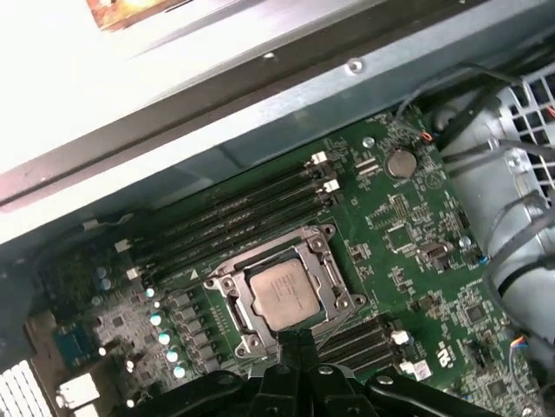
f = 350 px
1. Need depth of the green motherboard from the camera.
25.0 cm
2. Is the cpu small enough across to fit a 2 cm opening?
nope
3. What's the z-distance of the cpu from the camera?
24.2 cm
4. Next, the distance between the green motherboard at (408,226) and the cpu at (282,291).
10.2 cm
